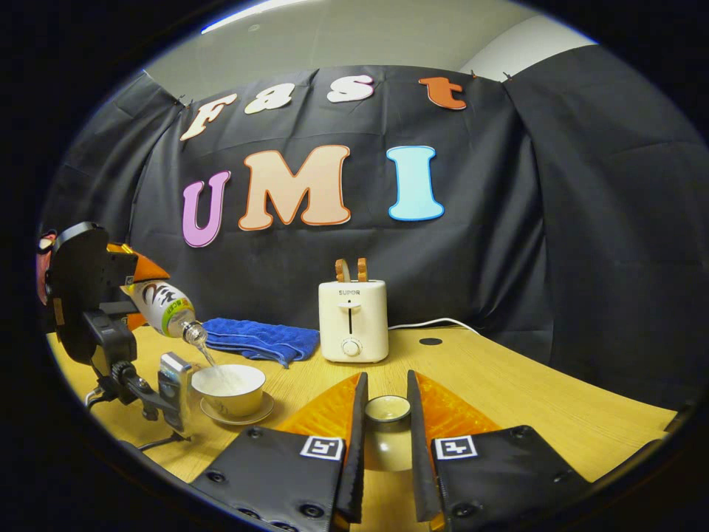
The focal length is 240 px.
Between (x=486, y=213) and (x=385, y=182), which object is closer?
(x=486, y=213)

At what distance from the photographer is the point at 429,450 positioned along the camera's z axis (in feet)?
0.19

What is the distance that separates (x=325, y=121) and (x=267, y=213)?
0.48 m

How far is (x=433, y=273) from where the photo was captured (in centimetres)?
66.9

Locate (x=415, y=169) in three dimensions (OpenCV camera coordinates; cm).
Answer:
(19.5, -37.3, 72.7)

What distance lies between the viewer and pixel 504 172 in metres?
0.62

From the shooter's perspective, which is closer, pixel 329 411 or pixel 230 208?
pixel 329 411

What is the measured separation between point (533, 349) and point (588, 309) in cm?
23.8

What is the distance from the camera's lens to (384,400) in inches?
4.49

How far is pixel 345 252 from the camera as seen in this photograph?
755 millimetres

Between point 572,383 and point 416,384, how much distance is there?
0.30 meters

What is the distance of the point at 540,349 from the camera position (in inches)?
20.69

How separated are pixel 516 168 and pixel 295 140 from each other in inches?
32.09

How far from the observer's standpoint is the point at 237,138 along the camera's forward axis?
78.6cm

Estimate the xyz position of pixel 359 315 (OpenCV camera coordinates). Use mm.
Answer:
(7, 100, 420)

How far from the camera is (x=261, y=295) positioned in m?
0.78

